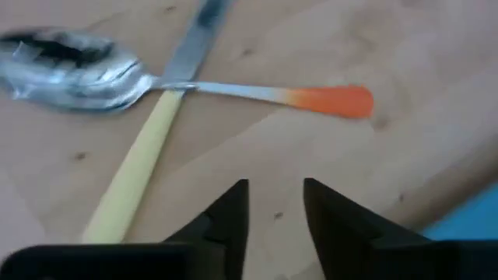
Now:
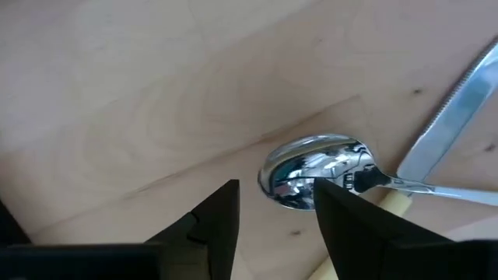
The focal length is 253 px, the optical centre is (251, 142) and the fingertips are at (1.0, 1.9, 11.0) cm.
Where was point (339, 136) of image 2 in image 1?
[104, 39]
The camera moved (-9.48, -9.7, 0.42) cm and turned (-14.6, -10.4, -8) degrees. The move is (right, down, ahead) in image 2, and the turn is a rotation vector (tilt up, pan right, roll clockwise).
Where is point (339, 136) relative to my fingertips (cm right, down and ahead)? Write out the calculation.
Same point in image 1: (104, 39)
Lens distortion: small
With the camera's turn undone = (104, 39) rotated by (14.6, 10.4, 8) degrees = (164, -52)
Shift in y = -52 - 136 = -188 px
Pixels from centre = -52 - 142 = -194 px
Depth = (focal length · move down - pixels from centre · move ahead) / shift = (253 · (-9.7) - (-194) · 0.42) / (-188) = (-2454.1 - (-81.48)) / (-188) = -2372.62 / (-188) = 12.6 cm
Right of the camera = (x - centre x) · depth / focal length = (339 - 251) · 12.6 / 253 = 4.4 cm
Down from the camera = (y - centre y) · depth / focal length = (136 - 142) · 12.6 / 253 = -0.3 cm
From the fingertips = (right, down, depth) - fingertips = (4.4, -0.3, 12.6) - (1.0, 1.9, 11.0) = (3.4, -2.2, 1.6) cm
Is that point where the fingertips would close? no
